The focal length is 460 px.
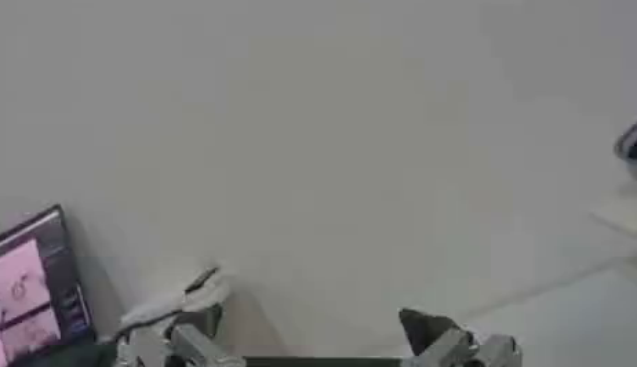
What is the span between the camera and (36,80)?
75.5 cm

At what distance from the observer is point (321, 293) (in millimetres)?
737

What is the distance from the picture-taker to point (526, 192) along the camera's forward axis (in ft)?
2.197

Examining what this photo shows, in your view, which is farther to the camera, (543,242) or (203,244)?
(203,244)

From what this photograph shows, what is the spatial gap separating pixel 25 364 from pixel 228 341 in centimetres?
36.4

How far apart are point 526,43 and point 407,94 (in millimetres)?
167

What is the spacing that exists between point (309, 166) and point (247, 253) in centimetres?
17.9

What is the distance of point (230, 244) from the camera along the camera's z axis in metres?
0.747

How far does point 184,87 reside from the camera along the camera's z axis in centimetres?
72.0

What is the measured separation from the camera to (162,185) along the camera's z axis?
75.0 cm

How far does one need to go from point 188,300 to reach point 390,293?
0.315 meters

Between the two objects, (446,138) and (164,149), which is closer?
(446,138)

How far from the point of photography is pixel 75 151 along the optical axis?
0.764 m

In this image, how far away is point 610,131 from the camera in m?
0.643

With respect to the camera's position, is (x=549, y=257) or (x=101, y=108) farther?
(x=101, y=108)

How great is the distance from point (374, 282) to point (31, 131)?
64.6 centimetres

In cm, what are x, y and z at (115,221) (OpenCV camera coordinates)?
(-35.7, 6.6, 77.2)

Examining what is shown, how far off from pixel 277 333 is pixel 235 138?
0.333 meters

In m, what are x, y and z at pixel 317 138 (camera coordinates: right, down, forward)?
(-0.003, -0.068, 0.702)

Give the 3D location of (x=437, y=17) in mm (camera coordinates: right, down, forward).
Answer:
(164, -230, 650)

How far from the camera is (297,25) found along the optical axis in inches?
26.79
